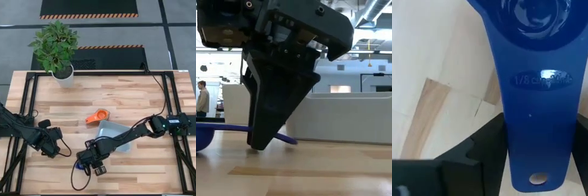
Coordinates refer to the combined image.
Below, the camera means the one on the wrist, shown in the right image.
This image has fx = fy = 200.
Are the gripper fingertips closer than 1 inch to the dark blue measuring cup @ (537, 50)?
nope
